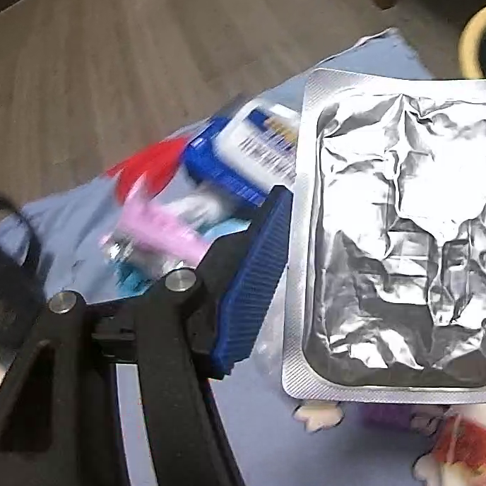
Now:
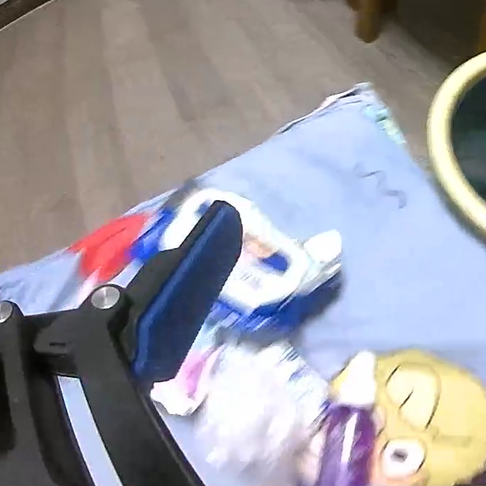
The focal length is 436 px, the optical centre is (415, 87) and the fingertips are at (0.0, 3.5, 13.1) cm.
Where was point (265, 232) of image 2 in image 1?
[308, 149]
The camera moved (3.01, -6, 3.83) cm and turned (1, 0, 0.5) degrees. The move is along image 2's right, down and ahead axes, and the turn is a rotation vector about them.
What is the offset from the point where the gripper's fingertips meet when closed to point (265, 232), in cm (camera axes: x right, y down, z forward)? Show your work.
Match in image 1: (308, 149)
Lens distortion: too large to triangulate
Depth ≈ 29.1 cm
Right of the camera ≈ -10.9 cm
Down from the camera ≈ 10.6 cm
Offset = (right, down, depth) - fingertips = (-10.9, 10.6, 29.1) - (0.0, 3.5, 13.1) = (-10.9, 7.1, 16.0) cm
Between the fingers? no
